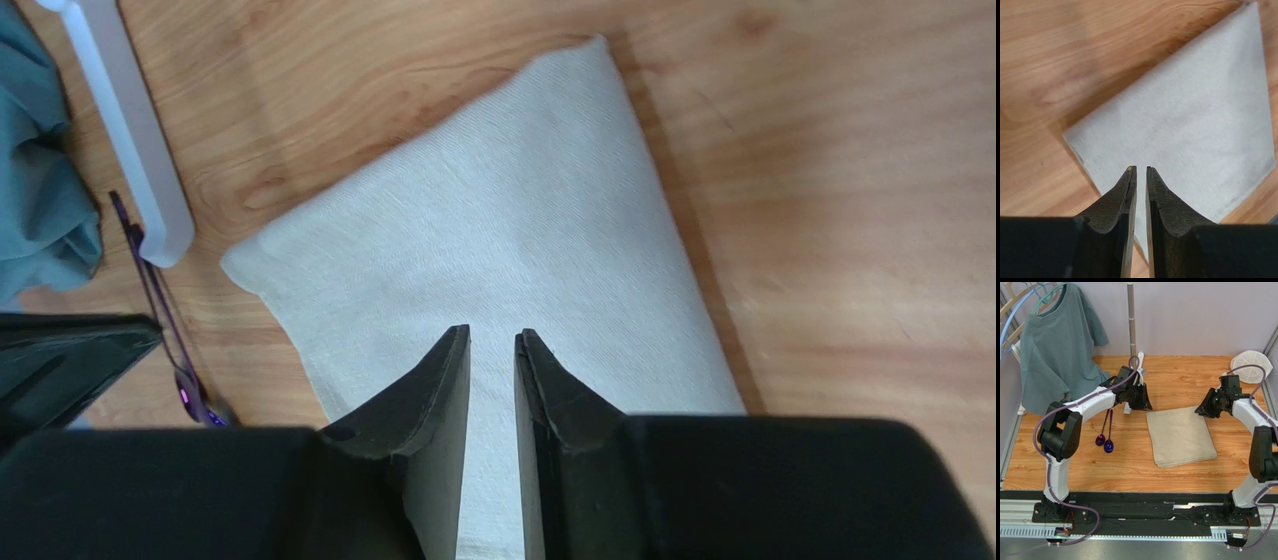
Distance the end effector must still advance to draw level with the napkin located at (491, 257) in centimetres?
7 centimetres
